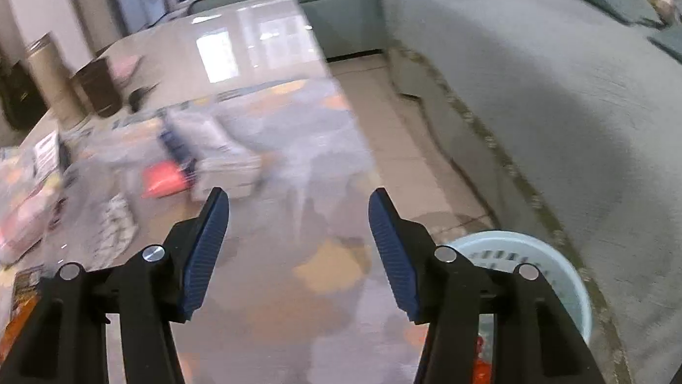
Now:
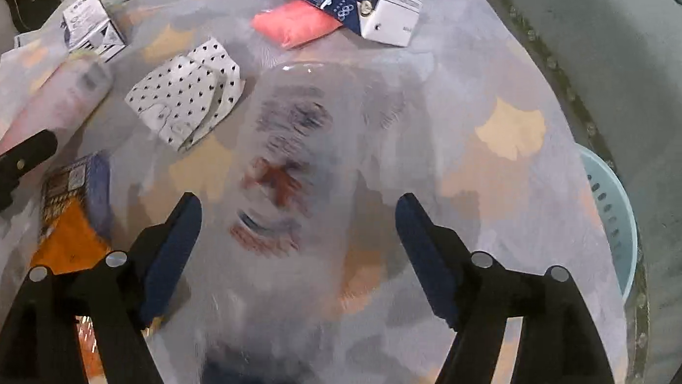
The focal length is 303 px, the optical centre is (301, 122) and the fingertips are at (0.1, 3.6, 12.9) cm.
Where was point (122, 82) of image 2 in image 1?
[68, 213]
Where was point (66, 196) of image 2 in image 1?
[28, 289]
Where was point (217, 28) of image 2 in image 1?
[130, 178]
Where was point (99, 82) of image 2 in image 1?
[54, 209]
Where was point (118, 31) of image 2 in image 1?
[71, 168]
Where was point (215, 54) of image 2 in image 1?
[120, 205]
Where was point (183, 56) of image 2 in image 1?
[103, 203]
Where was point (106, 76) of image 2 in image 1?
[59, 204]
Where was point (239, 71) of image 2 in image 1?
[133, 218]
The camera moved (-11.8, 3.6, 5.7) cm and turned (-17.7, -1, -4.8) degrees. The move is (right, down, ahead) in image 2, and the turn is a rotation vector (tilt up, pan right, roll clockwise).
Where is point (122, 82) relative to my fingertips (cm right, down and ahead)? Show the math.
Same point in image 1: (68, 213)
Lens distortion: too large to triangulate
Depth by eye ≈ 23.4 cm
Right of the camera ≈ -15.9 cm
Down from the camera ≈ -3.5 cm
Offset = (right, down, depth) − fingertips = (-15.9, -3.5, 23.4) − (0.1, 3.6, 12.9) = (-16.0, -7.1, 10.5) cm
Between the fingers? no
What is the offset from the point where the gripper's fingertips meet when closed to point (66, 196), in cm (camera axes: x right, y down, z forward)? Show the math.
Same point in image 1: (28, 289)
Lens distortion: too large to triangulate
Depth by eye ≈ 15.1 cm
Right of the camera ≈ -15.6 cm
Down from the camera ≈ 4.9 cm
Offset = (right, down, depth) − fingertips = (-15.6, 4.9, 15.1) − (0.1, 3.6, 12.9) = (-15.7, 1.3, 2.2) cm
Between the fingers? no
